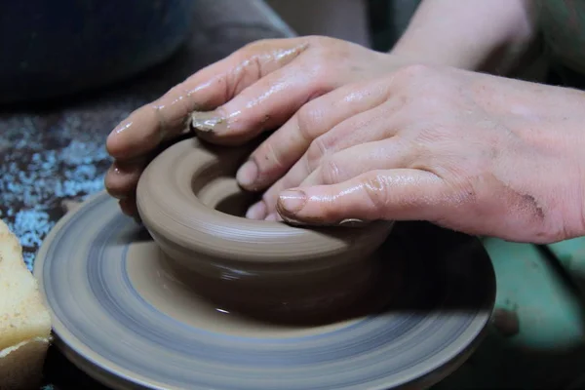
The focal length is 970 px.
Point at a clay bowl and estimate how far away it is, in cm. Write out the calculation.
Location: (248, 246)
Endpoints: (138, 183), (367, 298)
Apparent size = √((367 − 138)² + (298 − 183)²) = 256 px
True size ≈ 11.5 cm
Depth = focal length × true size / apparent size = 970 × 11.5 / 256 = 43.6 cm
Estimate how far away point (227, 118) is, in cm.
48.4
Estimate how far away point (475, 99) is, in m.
0.46
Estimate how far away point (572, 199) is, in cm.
44.0
